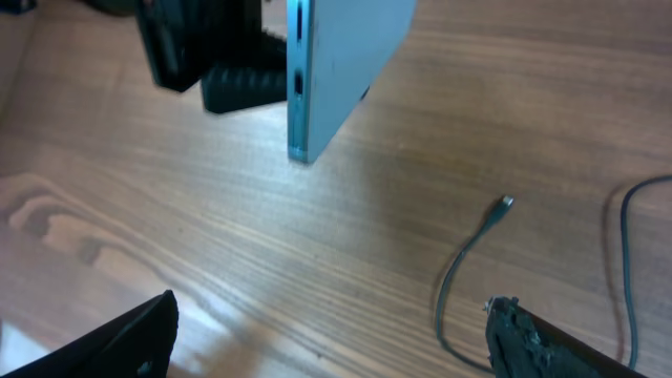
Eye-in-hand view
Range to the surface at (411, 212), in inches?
approx. 14.7in
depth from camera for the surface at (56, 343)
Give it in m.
approx. 0.507m
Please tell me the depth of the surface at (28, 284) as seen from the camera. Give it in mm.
approx. 544mm
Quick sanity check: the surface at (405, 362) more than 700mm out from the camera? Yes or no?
no
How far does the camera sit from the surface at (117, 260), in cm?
approx. 49.4cm
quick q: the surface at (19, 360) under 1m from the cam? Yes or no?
yes
